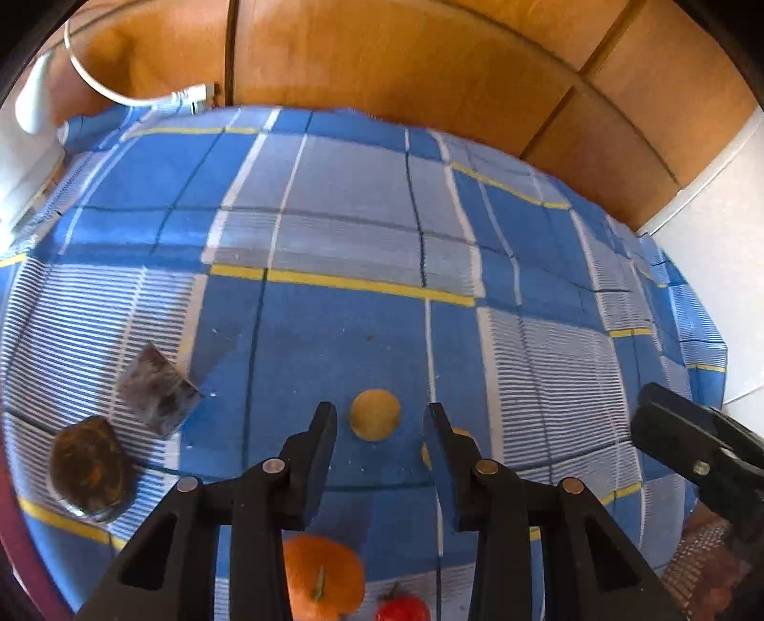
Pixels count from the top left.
Question: Suppose you list the objects from nearest to farthest relative to the camera. Is the yellow ball seen at (x=375, y=414) listed earlier than the orange seen at (x=323, y=578)?
Answer: no

Question: If a point cloud filter discards everything nearer than a cutoff distance, which of the yellow ball seen at (x=375, y=414) or the orange seen at (x=323, y=578) could survive while the other is cut?
Answer: the yellow ball

